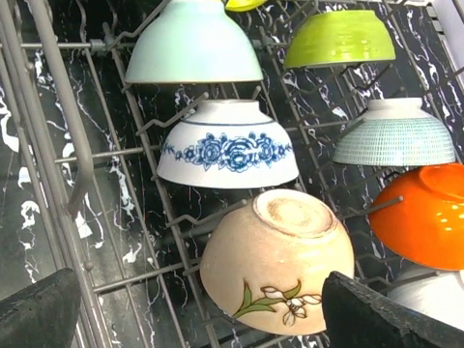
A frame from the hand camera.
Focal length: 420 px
> The tan flowered bowl at pixel (x=277, y=246) sits on which side of the fingers, left or right?
right
> Give me the range from the camera to the tan flowered bowl at pixel (x=277, y=246). [mm]
272 mm
> how far left or right do the fingers have to go to be in line with the yellow-green bowl at pixel (x=342, y=37)
[mm]
133 mm right
> How far must you still advance to be level with the yellow-green bowl at pixel (x=342, y=37)? [mm]
312 mm
